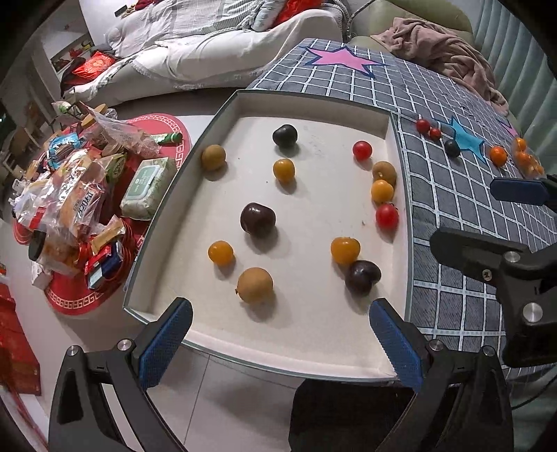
The true width of the orange fruit is 2.4 centimeters.
The camera sees the orange fruit at a depth of 15.6 centimeters.
Along the camera's viewing axis, the tray is 22.7 centimeters out.
